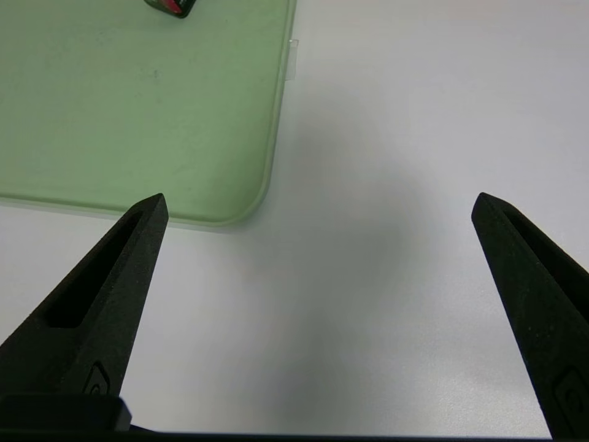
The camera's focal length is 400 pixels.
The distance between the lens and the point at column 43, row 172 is 12.6 inches.
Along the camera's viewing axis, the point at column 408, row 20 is 10.4 inches out.
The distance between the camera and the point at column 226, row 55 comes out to 11.5 inches.
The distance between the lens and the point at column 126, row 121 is 12.1 inches.
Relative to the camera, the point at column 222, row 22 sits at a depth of 11.7 inches.
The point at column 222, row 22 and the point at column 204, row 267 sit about 7.2 inches from each other.
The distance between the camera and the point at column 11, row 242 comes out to 12.6 inches.
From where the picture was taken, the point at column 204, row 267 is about 10.8 inches away.
